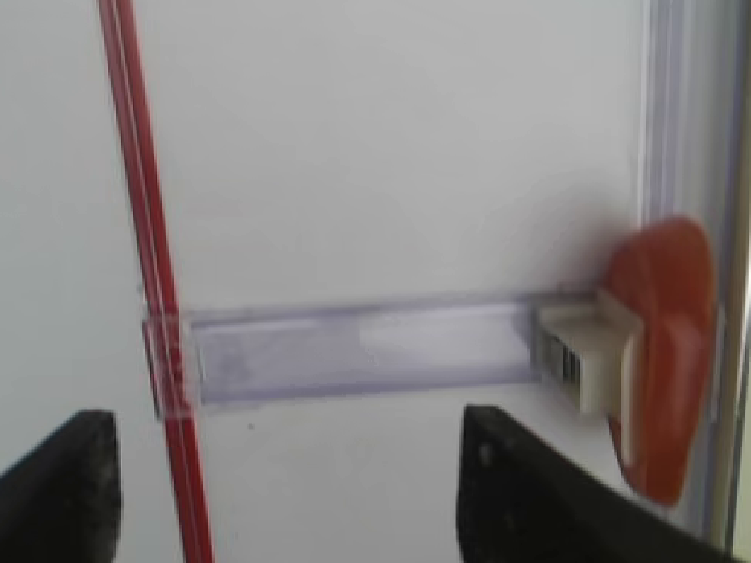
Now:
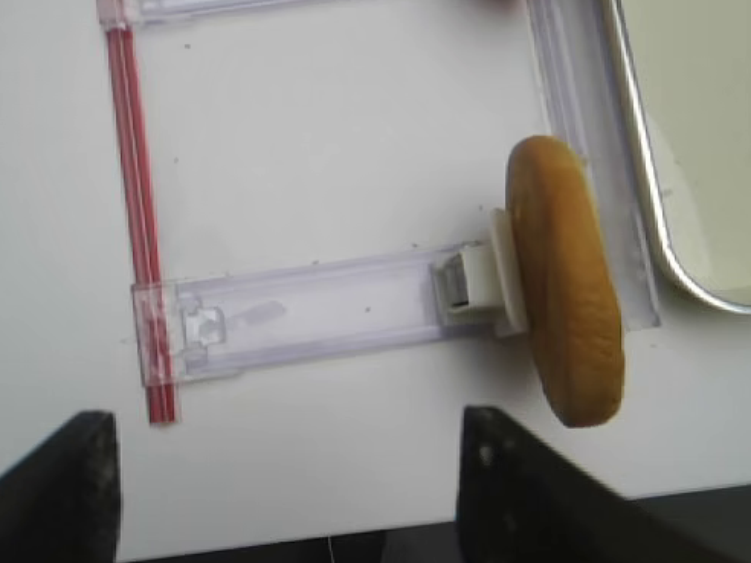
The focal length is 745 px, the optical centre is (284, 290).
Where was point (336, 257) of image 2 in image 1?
out of view
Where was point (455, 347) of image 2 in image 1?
out of view
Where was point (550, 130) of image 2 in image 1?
hidden
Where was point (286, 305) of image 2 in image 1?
out of view
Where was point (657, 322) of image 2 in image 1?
out of view
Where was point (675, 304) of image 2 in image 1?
out of view
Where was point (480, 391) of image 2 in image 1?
out of view
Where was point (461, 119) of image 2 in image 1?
hidden
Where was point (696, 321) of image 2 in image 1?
out of view
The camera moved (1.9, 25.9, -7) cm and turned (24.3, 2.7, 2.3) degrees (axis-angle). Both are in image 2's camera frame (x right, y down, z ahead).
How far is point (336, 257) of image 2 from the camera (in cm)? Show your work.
Match in image 1: out of view, so can't triangulate
Depth ≈ 28.6 cm
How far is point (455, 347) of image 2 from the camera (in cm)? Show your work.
Match in image 1: out of view, so can't triangulate
Depth ≈ 28.1 cm
